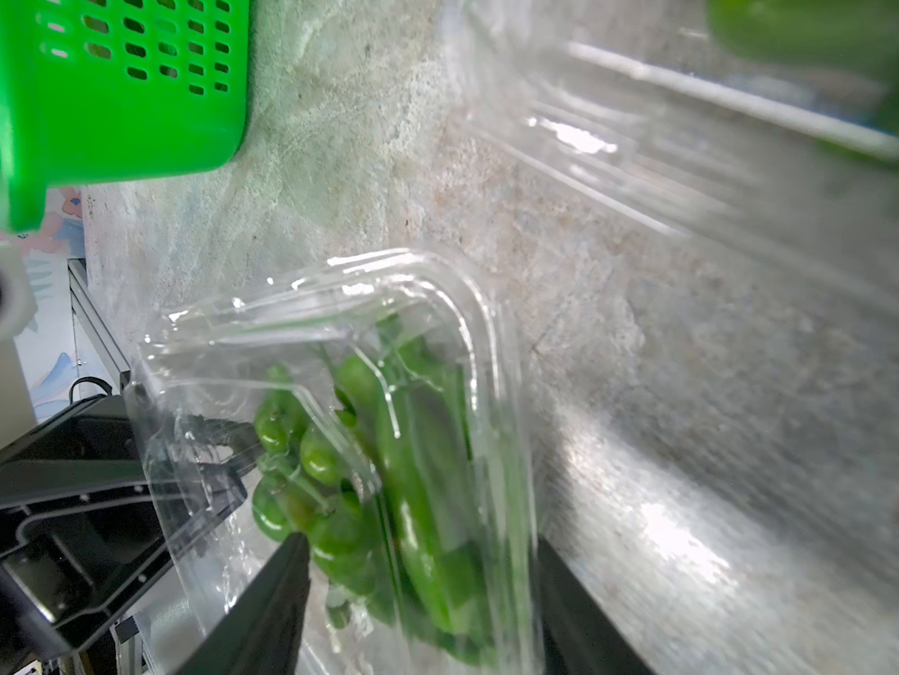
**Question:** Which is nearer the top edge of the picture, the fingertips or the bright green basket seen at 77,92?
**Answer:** The bright green basket seen at 77,92 is closer to the top edge than the fingertips.

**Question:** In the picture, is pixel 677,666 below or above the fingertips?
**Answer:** In the picture, pixel 677,666 is below the fingertips.

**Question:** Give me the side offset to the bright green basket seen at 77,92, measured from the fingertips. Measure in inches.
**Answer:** For the bright green basket seen at 77,92: 4.8 in to the left.

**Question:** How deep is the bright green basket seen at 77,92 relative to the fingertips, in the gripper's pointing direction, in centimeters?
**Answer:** The bright green basket seen at 77,92 is 9.0 cm ahead.

